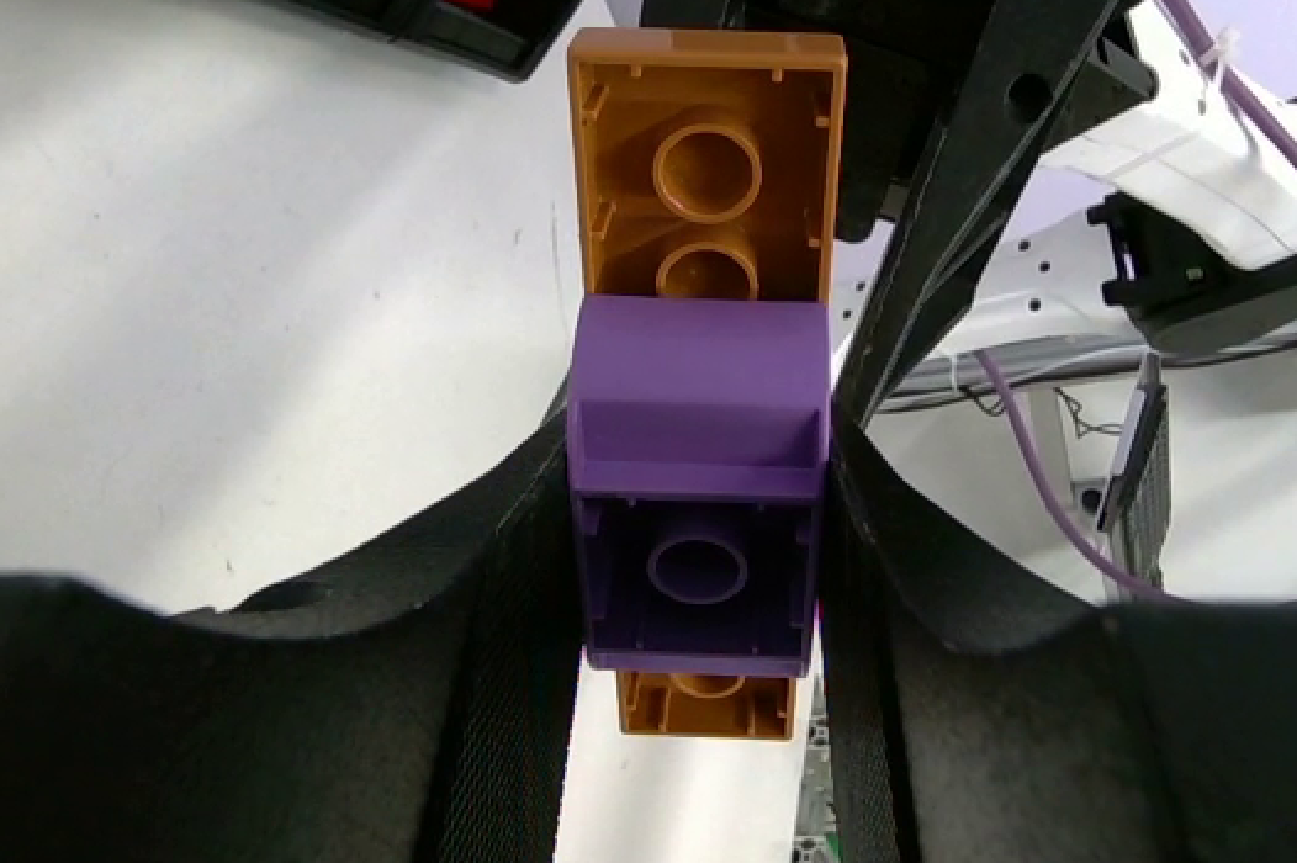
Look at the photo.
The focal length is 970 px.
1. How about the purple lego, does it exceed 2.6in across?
No.
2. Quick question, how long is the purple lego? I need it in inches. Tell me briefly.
Probably 2.0in.
